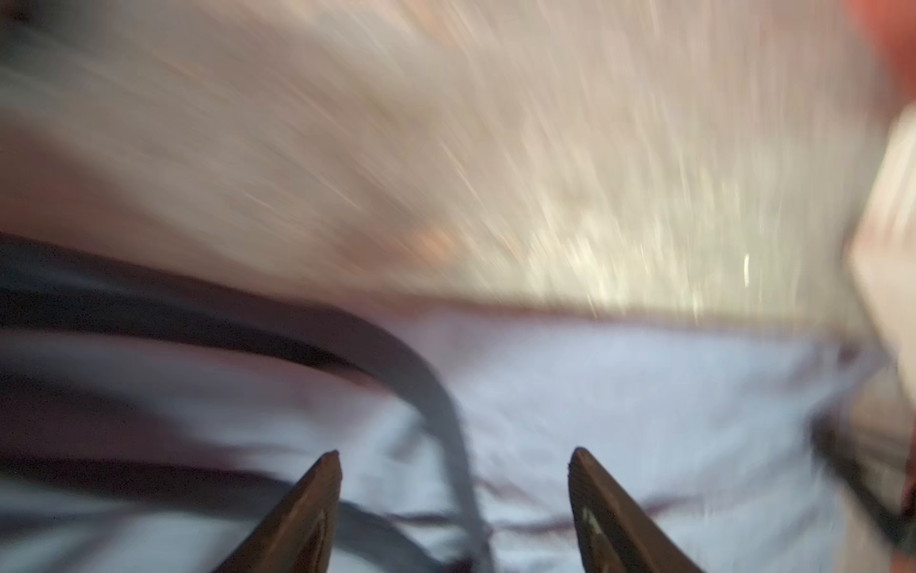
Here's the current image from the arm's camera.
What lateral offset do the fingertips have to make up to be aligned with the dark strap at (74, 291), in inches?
left by 5.0

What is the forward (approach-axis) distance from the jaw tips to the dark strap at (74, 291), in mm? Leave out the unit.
36

